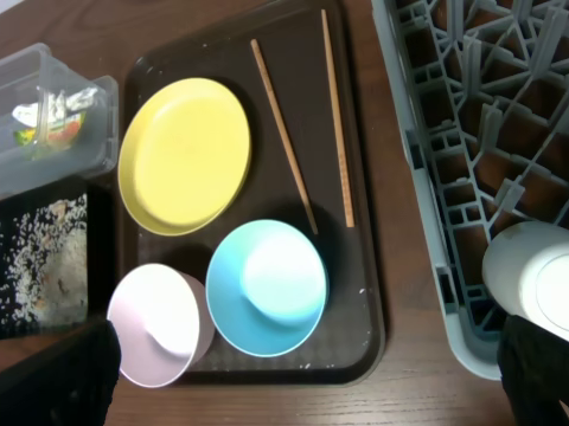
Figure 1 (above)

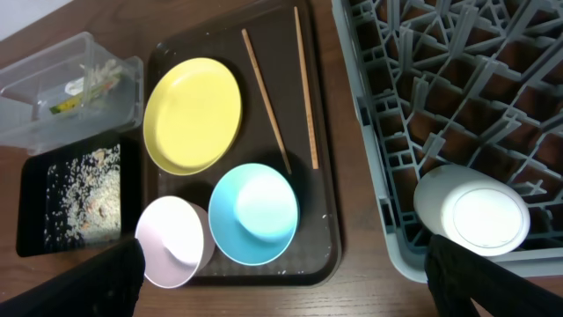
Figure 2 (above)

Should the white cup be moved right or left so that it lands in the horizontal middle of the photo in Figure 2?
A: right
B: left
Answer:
B
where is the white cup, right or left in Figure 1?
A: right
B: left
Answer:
A
